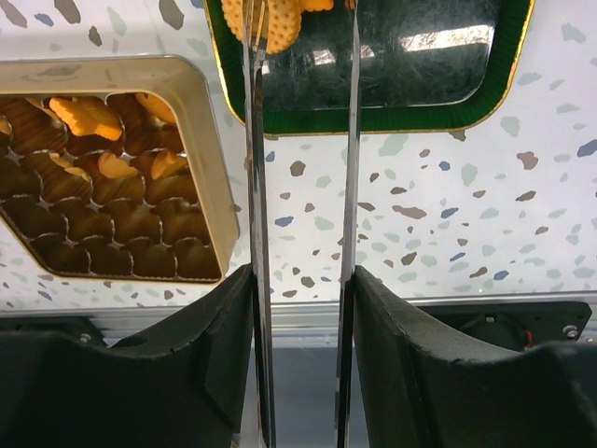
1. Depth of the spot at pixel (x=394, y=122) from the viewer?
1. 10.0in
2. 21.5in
1.
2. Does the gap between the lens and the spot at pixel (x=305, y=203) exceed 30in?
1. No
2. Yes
1.
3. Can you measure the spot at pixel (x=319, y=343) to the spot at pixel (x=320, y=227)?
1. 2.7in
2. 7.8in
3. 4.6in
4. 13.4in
2.
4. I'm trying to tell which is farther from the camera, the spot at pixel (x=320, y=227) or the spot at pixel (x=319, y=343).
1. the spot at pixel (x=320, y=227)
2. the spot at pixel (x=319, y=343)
2.
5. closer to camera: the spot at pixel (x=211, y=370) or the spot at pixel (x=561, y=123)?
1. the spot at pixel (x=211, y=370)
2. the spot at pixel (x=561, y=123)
1.
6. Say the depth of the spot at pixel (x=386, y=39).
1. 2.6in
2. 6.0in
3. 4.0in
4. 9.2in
4.
